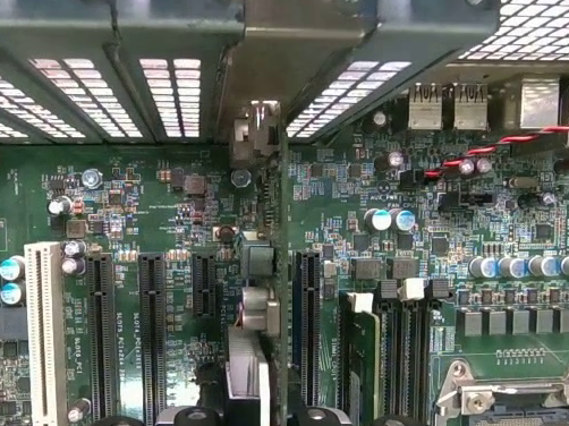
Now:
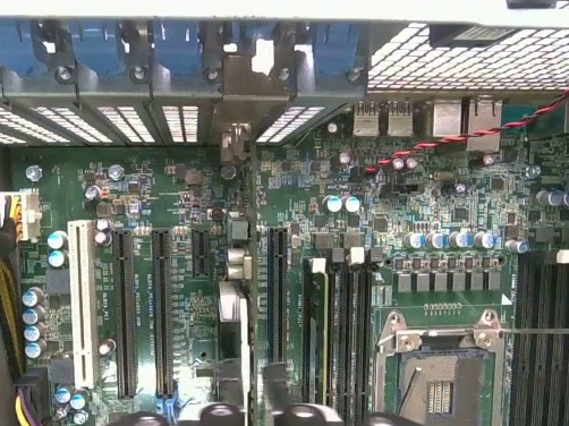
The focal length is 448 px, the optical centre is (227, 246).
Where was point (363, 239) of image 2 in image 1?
[417, 266]
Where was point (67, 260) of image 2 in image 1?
[25, 295]
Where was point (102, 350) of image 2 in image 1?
[72, 416]
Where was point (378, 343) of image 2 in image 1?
[436, 402]
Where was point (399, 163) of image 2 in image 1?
[468, 166]
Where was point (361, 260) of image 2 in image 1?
[419, 295]
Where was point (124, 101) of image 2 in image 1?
[69, 43]
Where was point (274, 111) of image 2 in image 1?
[323, 75]
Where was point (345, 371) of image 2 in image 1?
out of view
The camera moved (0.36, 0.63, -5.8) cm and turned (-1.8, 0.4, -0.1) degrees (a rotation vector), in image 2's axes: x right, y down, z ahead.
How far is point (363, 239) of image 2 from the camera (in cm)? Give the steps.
Same point in image 1: (417, 266)
Lens distortion: small
Without the rotation = (417, 266) rotated by (1.8, -0.4, 0.1) degrees = (413, 252)
Parallax in x = 413 - 363 = 50 px
Pixels from centre = 413 - 227 = 186 px
Depth = (focal length × move right - pixels from centre × move ahead) / parallax = (448 × 0.36 - 186 × (-5.8)) / 50 = (161.28 - (-1078.8)) / 50 = 1240.08 / 50 = 24.8 cm
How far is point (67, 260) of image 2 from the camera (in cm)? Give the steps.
Same point in image 1: (25, 295)
Lens distortion: small
Without the rotation = (25, 295) rotated by (1.8, -0.4, 0.1) degrees = (22, 281)
Parallax in x = 22 - 67 = -45 px
Pixels from centre = 22 - 227 = -205 px
Depth = (focal length × move right - pixels from centre × move ahead) / parallax = (448 × 0.36 - (-205) × (-5.8)) / (-45) = (161.28 - 1189) / (-45) = -1027.72 / (-45) = 22.8 cm
